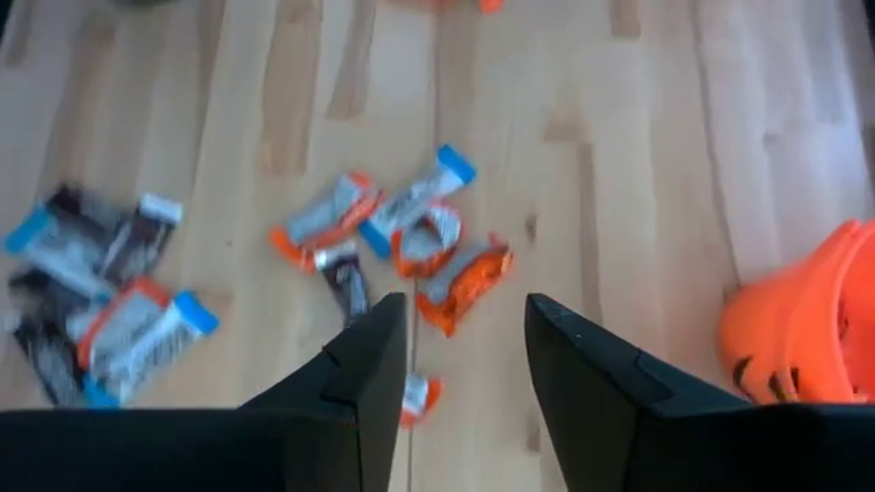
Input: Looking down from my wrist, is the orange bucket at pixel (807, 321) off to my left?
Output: no
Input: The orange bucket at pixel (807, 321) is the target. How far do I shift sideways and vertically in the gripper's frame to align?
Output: 16.8 cm right; 5.3 cm down
